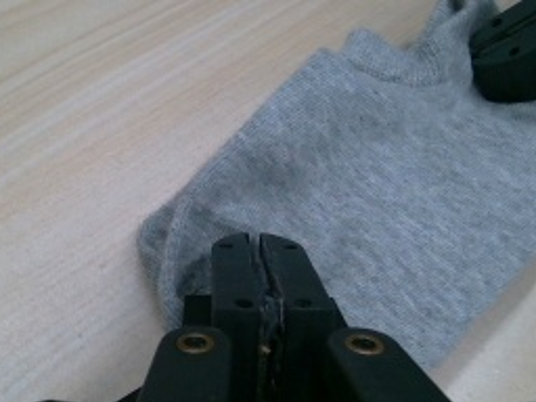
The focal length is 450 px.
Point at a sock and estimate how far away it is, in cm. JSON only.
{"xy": [411, 197], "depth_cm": 12.4}
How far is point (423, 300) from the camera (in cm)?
10.3
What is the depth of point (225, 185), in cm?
11.0
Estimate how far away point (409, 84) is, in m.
0.16
